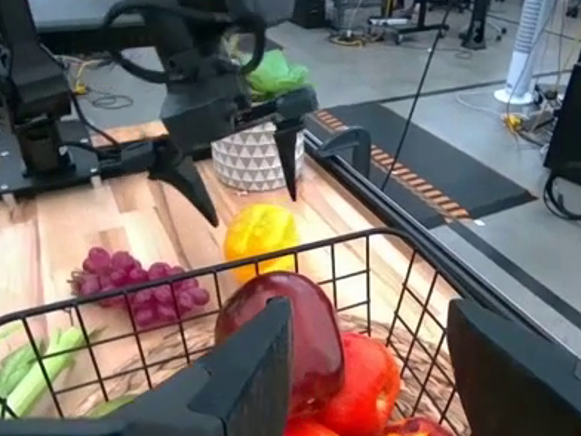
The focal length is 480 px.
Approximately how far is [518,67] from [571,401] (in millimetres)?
3668

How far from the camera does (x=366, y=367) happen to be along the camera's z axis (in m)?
0.312

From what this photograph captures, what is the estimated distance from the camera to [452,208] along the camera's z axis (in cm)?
215.0

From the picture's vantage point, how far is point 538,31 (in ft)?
10.146

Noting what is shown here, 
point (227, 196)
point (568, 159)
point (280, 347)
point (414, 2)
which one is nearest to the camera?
point (280, 347)

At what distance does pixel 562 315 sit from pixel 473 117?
1.829 meters

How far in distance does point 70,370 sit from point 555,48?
13.163 ft

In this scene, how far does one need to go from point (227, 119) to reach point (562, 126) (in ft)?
7.571

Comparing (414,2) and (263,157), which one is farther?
(414,2)

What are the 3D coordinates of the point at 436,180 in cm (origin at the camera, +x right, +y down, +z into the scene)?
(73.7, -18.9, 236.6)

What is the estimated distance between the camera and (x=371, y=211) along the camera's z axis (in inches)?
24.77

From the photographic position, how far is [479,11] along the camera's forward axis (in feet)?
14.005

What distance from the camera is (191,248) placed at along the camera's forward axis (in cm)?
56.8

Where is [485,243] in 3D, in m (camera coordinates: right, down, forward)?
(0.806, 0.108, 1.916)

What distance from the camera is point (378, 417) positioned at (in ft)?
0.982

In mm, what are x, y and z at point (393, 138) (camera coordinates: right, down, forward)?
(599, -455, 2745)

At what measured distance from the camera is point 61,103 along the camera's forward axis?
631mm

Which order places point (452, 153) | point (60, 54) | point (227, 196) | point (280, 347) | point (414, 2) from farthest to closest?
point (414, 2)
point (452, 153)
point (60, 54)
point (227, 196)
point (280, 347)

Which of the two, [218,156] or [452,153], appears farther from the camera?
[452,153]

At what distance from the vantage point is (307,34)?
481.1 centimetres

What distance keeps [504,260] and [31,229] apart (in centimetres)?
168.2

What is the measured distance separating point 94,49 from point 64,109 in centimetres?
34.8

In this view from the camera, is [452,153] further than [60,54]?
Yes
